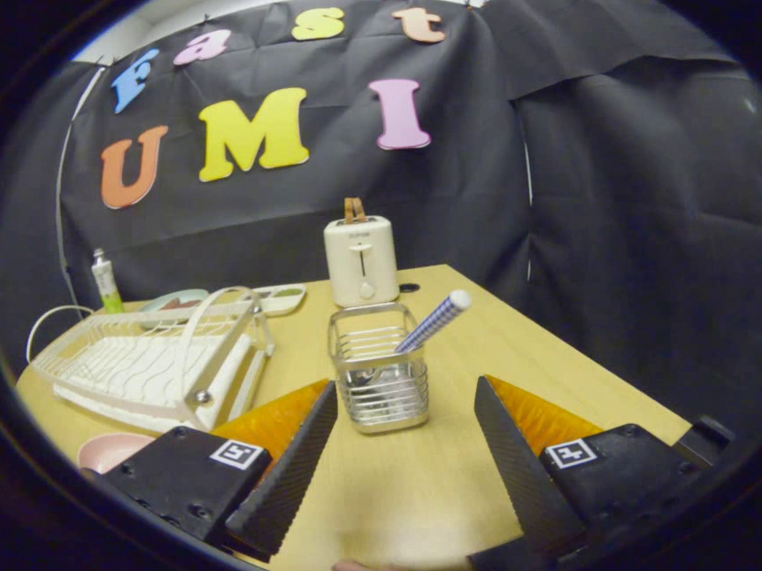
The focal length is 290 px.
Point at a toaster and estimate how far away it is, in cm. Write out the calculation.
Pixel: (359, 240)
Edge pixels: (328, 265), (394, 256)
Size in the image = sqrt((394 - 328)^2 + (265 - 256)^2) = 67 px
Physical size ≈ 11.7 cm
Distance from the camera = focal length * physical size / size in the image = 290 * 11.7 / 67 = 50.6 cm
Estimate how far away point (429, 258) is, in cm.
84.9
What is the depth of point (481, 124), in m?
0.785
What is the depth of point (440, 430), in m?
0.215
